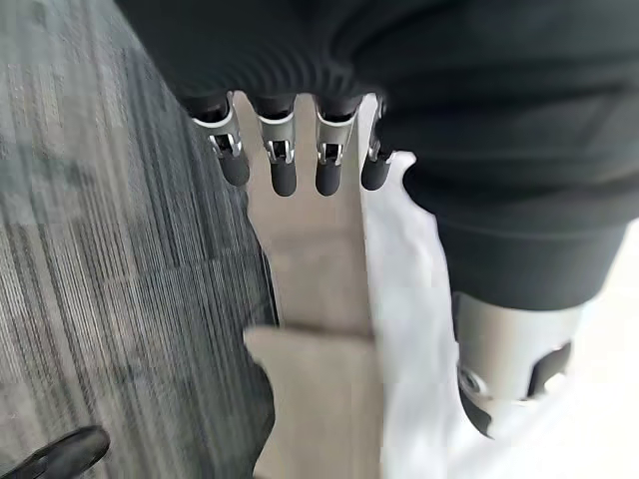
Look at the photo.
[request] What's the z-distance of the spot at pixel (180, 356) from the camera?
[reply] 0.565 m, roughly.
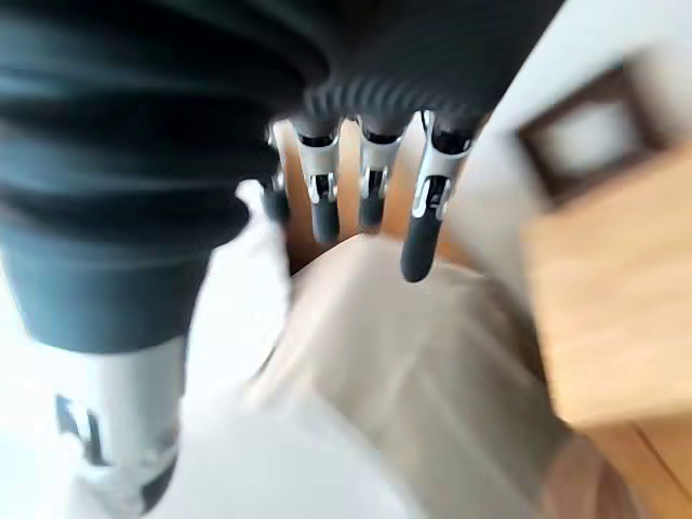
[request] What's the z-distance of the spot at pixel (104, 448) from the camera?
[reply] 0.093 m, roughly.
